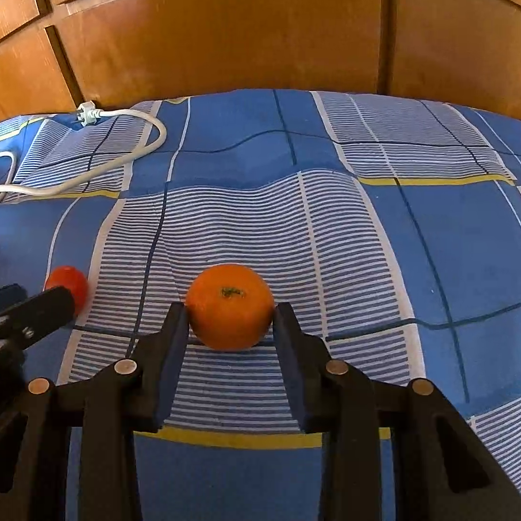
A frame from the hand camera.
Dragging the mouse pointer from the small red tomato at [67, 277] to the orange at [229, 303] in this image, which way would it move, right or left?
right
If the orange at [229, 303] is nudged a bit to the right in the camera view, does the horizontal gap between it and the small red tomato at [67, 277] shrink?
no
